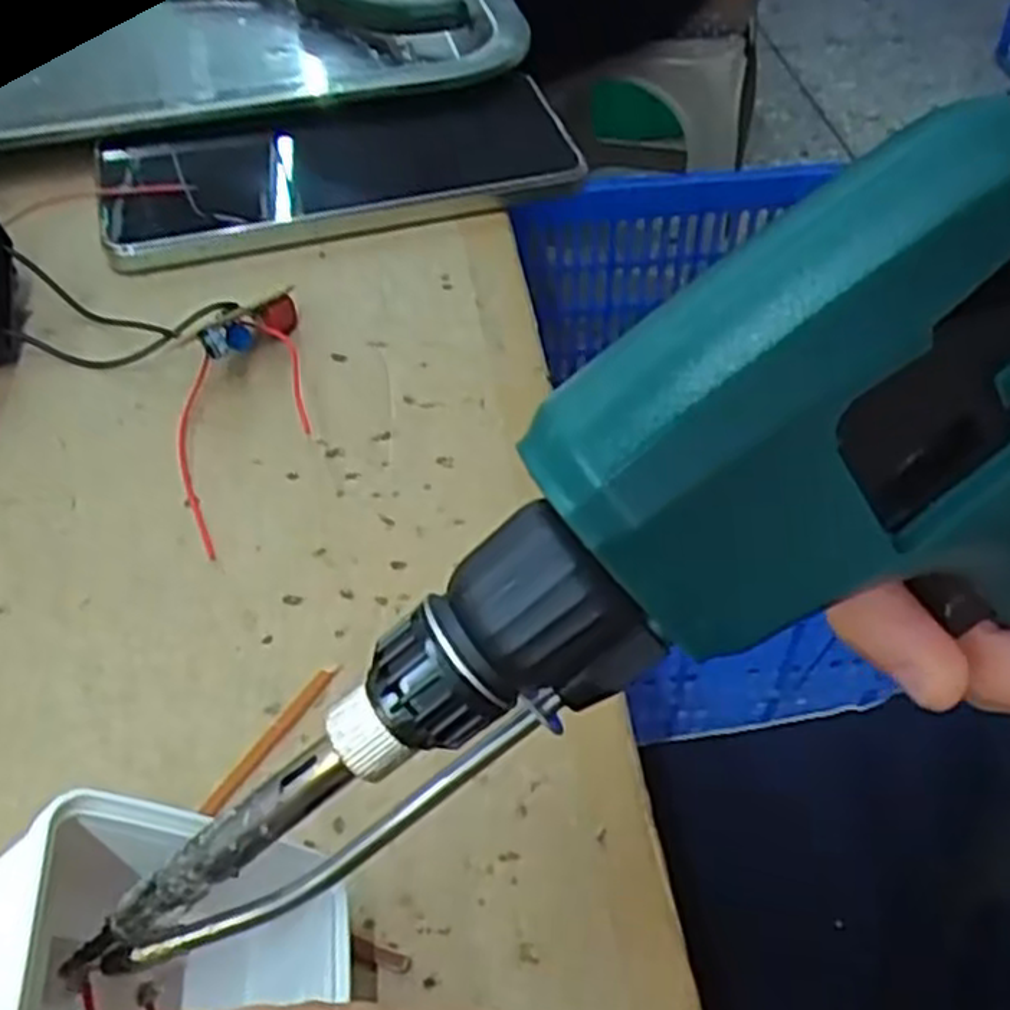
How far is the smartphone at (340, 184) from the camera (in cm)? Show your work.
Opposite edges: (99, 221), (572, 138)
True size across the view ≈ 17.2 cm
Size in pixels = √((572 − 99)² + (221 − 138)²) = 480 px
Focal length ≈ 1010 px
Distance = focal length × true size / size in pixels = 1010 × 17.2 / 480 = 36.2 cm
